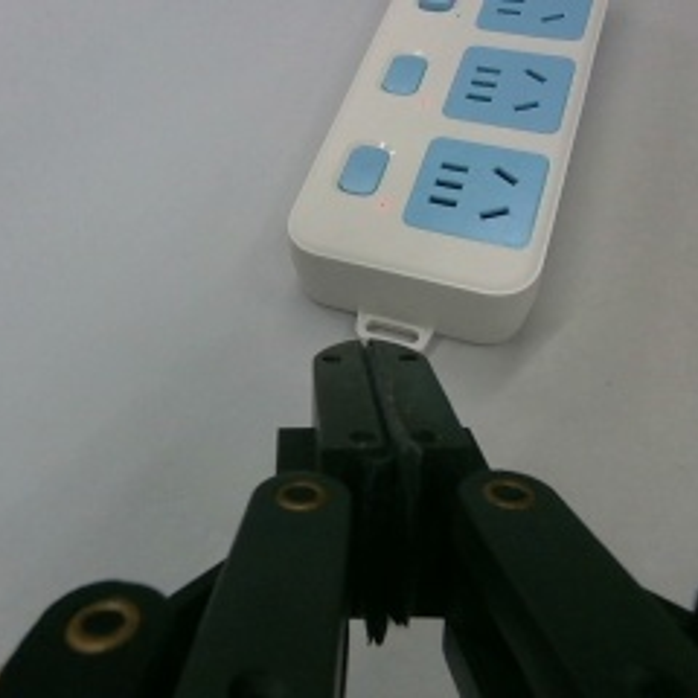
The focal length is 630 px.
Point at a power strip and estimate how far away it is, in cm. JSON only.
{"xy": [428, 199], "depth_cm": 17.7}
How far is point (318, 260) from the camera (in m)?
0.177
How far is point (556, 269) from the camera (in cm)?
19.7
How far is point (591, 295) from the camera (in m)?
0.191
